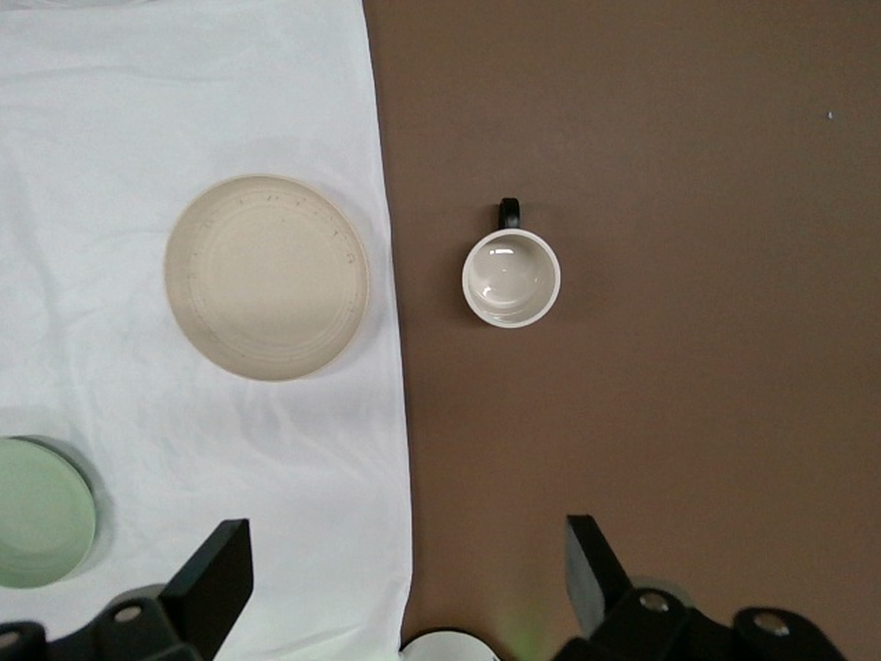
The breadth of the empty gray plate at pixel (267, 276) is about 22.6 centimetres.
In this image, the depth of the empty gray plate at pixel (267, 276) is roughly 59.6 centimetres.
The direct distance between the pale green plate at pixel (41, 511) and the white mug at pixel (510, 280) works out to 64.7 centimetres.
